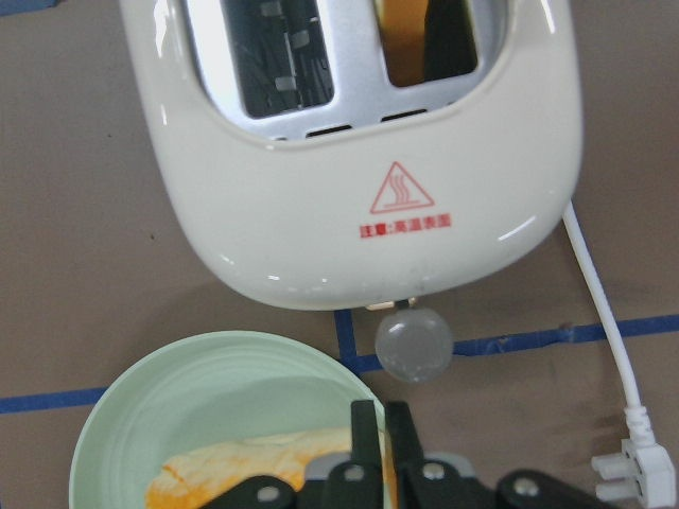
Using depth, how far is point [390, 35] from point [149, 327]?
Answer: ~9.2 inches
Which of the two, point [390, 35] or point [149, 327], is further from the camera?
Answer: point [149, 327]
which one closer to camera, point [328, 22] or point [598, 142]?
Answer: point [328, 22]
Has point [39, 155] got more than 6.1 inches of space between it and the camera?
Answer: yes
